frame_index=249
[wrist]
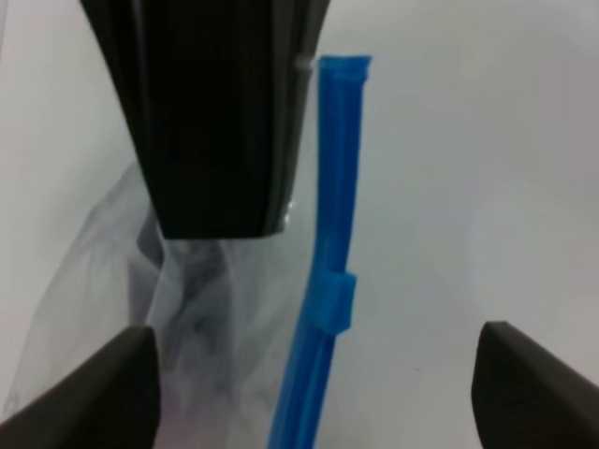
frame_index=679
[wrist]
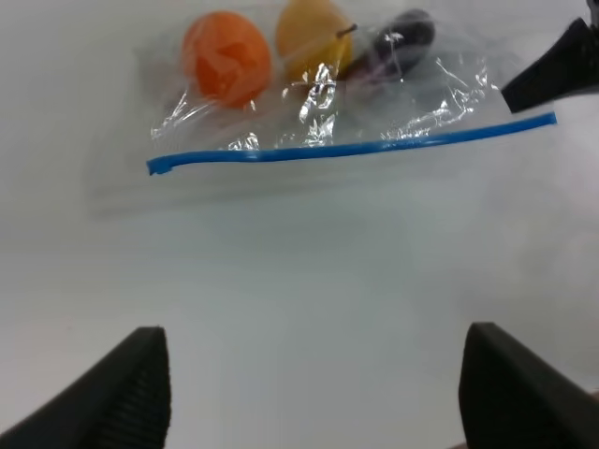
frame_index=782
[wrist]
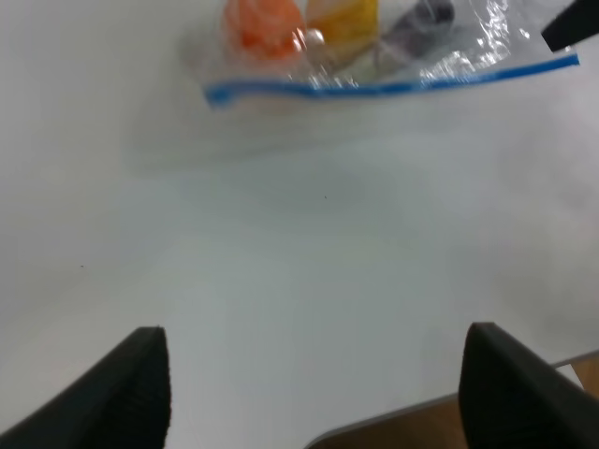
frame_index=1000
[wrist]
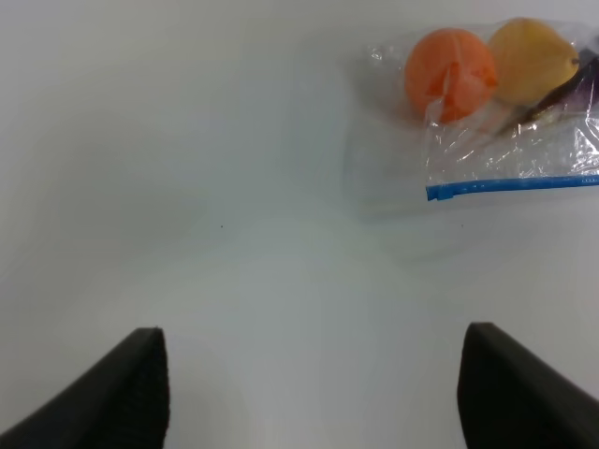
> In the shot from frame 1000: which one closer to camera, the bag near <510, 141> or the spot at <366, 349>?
The spot at <366, 349>
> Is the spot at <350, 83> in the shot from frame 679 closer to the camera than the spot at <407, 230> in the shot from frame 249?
No
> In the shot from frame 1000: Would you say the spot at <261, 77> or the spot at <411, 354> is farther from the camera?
The spot at <261, 77>
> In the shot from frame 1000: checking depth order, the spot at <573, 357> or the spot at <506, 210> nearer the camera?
The spot at <573, 357>
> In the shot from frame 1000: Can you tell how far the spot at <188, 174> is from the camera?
441 mm
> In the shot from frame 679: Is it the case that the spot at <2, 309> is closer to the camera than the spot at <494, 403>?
No
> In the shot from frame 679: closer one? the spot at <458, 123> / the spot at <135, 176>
The spot at <135, 176>
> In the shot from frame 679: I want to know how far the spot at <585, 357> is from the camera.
425 mm
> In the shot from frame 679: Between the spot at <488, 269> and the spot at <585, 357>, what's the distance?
93 mm
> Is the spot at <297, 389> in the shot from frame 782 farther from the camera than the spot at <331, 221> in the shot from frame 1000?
No
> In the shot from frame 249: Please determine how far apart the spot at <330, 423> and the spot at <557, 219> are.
83 mm
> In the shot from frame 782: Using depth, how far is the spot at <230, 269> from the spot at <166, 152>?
123 mm
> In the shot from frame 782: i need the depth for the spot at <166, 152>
469 mm
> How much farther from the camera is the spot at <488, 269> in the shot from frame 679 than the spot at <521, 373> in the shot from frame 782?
356 mm
